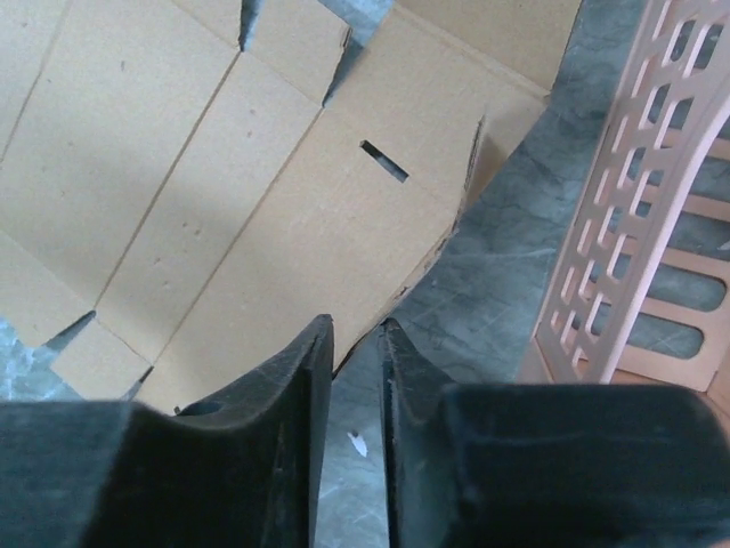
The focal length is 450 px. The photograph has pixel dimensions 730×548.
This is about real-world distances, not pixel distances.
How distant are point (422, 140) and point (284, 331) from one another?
118 millimetres

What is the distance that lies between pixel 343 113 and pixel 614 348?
0.148 metres

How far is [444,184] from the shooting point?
0.654 feet

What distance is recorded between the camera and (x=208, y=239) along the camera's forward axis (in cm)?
23.8

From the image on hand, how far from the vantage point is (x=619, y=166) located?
6.46 inches

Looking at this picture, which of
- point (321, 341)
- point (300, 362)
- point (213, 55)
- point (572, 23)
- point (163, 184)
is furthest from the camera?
point (163, 184)

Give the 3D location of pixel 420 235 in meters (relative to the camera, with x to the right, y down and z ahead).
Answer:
(0.021, -0.016, 0.205)

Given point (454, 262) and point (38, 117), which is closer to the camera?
point (454, 262)

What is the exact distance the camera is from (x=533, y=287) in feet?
0.702

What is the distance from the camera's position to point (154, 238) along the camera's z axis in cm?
24.6

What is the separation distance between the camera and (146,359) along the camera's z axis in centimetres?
26.1

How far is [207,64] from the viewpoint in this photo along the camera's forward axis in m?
0.219

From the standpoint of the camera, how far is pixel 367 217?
21.1 cm

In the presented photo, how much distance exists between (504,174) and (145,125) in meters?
0.184

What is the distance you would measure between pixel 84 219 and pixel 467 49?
0.224 metres

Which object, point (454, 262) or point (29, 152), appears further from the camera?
point (29, 152)

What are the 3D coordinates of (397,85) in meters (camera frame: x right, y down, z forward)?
(0.011, -0.082, 0.198)

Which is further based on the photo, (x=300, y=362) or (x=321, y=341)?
(x=321, y=341)

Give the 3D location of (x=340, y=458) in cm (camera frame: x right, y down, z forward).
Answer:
(-1.9, 10.8, 25.8)

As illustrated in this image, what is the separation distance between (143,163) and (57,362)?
144 mm

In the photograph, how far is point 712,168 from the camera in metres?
0.186

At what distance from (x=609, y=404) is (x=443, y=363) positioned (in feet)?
0.662

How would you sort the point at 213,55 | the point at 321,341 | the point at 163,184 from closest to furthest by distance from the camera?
the point at 321,341, the point at 213,55, the point at 163,184
